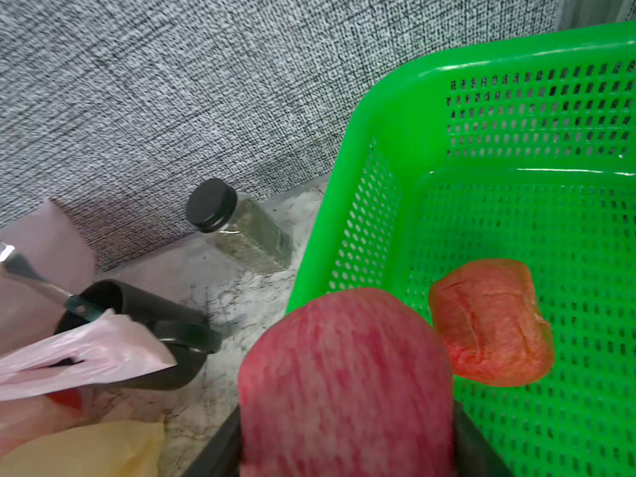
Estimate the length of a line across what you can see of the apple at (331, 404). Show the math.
Actual size: about 5.8 cm
Edge pixels: (240, 406), (452, 403)
Apparent size = sqrt((452 - 240)^2 + (406 - 403)^2) = 212 px
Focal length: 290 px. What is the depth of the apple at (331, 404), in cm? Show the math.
Distance = focal length * actual size / apparent size = 290 * 5.8 / 212 = 7.9 cm
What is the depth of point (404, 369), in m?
0.075
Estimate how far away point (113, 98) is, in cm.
28.1
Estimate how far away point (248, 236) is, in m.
0.259
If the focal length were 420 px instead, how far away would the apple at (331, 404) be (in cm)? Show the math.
Distance = focal length * actual size / apparent size = 420 * 5.8 / 212 = 11.5 cm
